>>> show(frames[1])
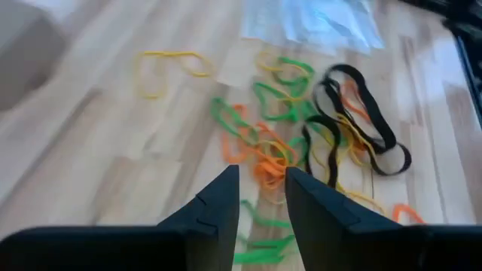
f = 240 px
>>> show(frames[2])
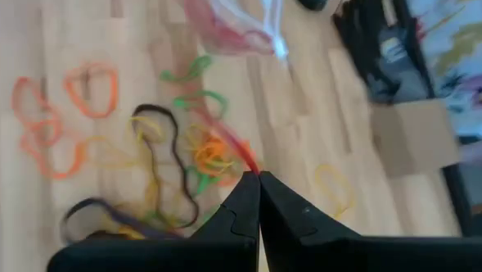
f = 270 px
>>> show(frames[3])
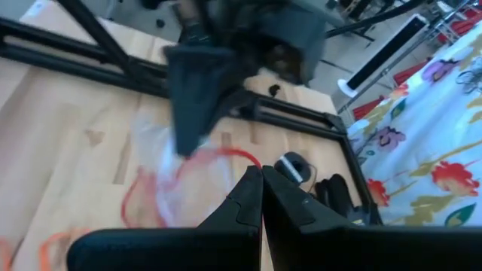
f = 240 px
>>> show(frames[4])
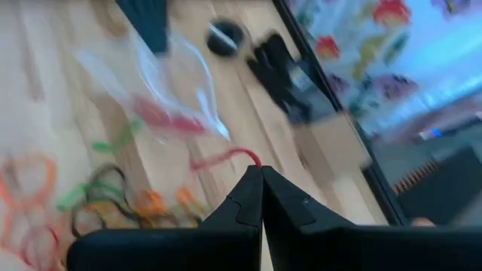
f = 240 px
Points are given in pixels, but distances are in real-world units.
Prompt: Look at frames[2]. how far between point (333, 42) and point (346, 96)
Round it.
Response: 10 centimetres

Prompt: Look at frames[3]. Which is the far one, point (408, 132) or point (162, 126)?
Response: Point (408, 132)

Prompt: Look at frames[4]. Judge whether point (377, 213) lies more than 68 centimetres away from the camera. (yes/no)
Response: No

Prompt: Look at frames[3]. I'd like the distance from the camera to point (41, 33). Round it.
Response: 41 centimetres

